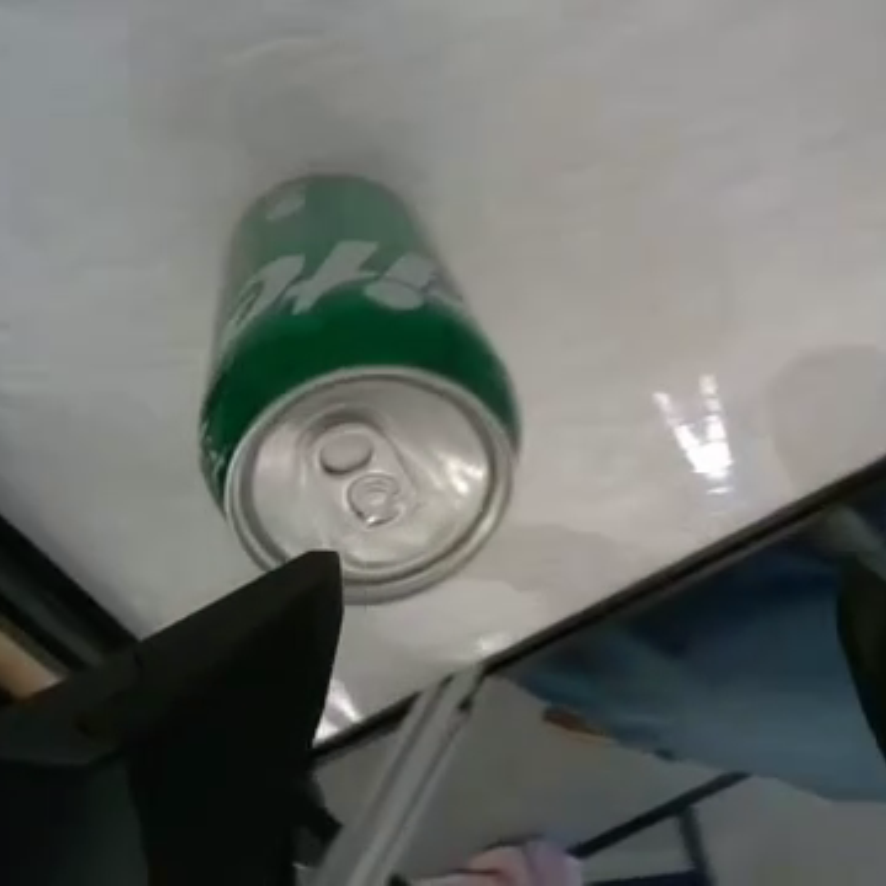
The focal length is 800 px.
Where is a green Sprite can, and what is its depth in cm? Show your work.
Pixel: (360, 427)
Edges: (208, 476), (468, 315)
Apparent span = sqrt((468 - 208)^2 + (476 - 315)^2) = 306 px
True span ≈ 6.3 cm
Distance = focal length * true span / apparent span = 800 * 6.3 / 306 = 16.5 cm
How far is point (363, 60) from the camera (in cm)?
22.3
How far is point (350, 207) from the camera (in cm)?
21.7
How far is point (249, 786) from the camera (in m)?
0.079
